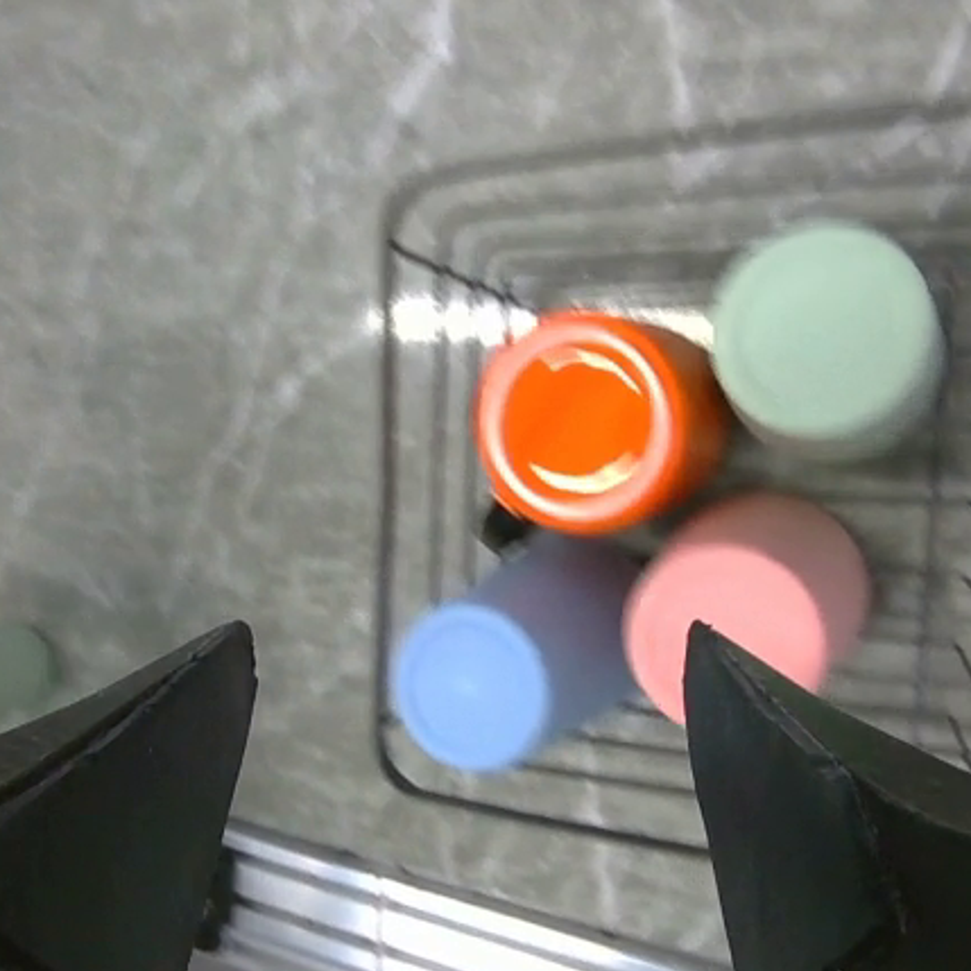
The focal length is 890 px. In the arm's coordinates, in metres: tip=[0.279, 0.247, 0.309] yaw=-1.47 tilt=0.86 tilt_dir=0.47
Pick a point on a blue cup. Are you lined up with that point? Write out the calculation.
Blue cup: pixel (510, 666)
Where the gripper would land if lowered straight down: (659, 559)
Offset right in the image ≈ -0.049 m
Offset up in the image ≈ -0.038 m
Image right, in the arm's axes = (cos(yaw), sin(yaw)) = (cos(-1.47), sin(-1.47)) = (0.101, -0.995)
Image up, in the arm's axes = (-sin(yaw), cos(yaw)) = (0.995, 0.101)
Move = offset right * image right + offset up * image up = -0.049 * (0.101, -0.995) + (-0.038) * (0.995, 0.101) = (-0.043, 0.045) m
New position = tip + move = (0.279, 0.247) + (-0.043, 0.045) = (0.236, 0.292) m
Length of the move = sqrt((-0.043)^2 + 0.045^2) = 0.062 m
Lined up (within 0.02 m)? 0.062 >= 0.02, so no
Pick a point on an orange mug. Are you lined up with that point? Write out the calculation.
Orange mug: pixel (600, 424)
Where the gripper would land if lowered straight down: (659, 559)
Offset right in the image ≈ -0.032 m
Offset up in the image ≈ 0.043 m
Image right, in the arm's axes = (cos(yaw), sin(yaw)) = (cos(-1.47), sin(-1.47)) = (0.101, -0.995)
Image up, in the arm's axes = (-sin(yaw), cos(yaw)) = (0.995, 0.101)
Move = offset right * image right + offset up * image up = -0.032 * (0.101, -0.995) + 0.043 * (0.995, 0.101) = (0.040, 0.036) m
New position = tip + move = (0.279, 0.247) + (0.040, 0.036) = (0.319, 0.283) m
Length of the move = sqrt(0.040^2 + 0.036^2) = 0.054 m
Lined up (within 0.02 m)? 0.054 >= 0.02, so no
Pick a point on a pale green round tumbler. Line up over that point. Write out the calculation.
Pale green round tumbler: pixel (827, 322)
Where the gripper would land if lowered straight down: (659, 559)
Offset right in the image ≈ 0.048 m
Offset up in the image ≈ 0.070 m
Image right, in the arm's axes = (cos(yaw), sin(yaw)) = (cos(-1.47), sin(-1.47)) = (0.101, -0.995)
Image up, in the arm's axes = (-sin(yaw), cos(yaw)) = (0.995, 0.101)
Move = offset right * image right + offset up * image up = 0.048 * (0.101, -0.995) + 0.070 * (0.995, 0.101) = (0.074, -0.041) m
New position = tip + move = (0.279, 0.247) + (0.074, -0.041) = (0.353, 0.206) m
Length of the move = sqrt(0.074^2 + (-0.041)^2) = 0.085 m
Already lined up (within 0.02 m)? 0.085 >= 0.02, so no
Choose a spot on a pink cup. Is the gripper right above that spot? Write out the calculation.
Pink cup: pixel (761, 566)
Where the gripper would land if lowered straight down: (659, 559)
Offset right in the image ≈ 0.031 m
Offset up in the image ≈ -0.001 m
Image right, in the arm's axes = (cos(yaw), sin(yaw)) = (cos(-1.47), sin(-1.47)) = (0.101, -0.995)
Image up, in the arm's axes = (-sin(yaw), cos(yaw)) = (0.995, 0.101)
Move = offset right * image right + offset up * image up = 0.031 * (0.101, -0.995) + (-0.001) * (0.995, 0.101) = (0.002, -0.031) m
New position = tip + move = (0.279, 0.247) + (0.002, -0.031) = (0.281, 0.216) m
Length of the move = sqrt(0.002^2 + (-0.031)^2) = 0.031 m
Lined up (within 0.02 m)? 0.031 >= 0.02, so no
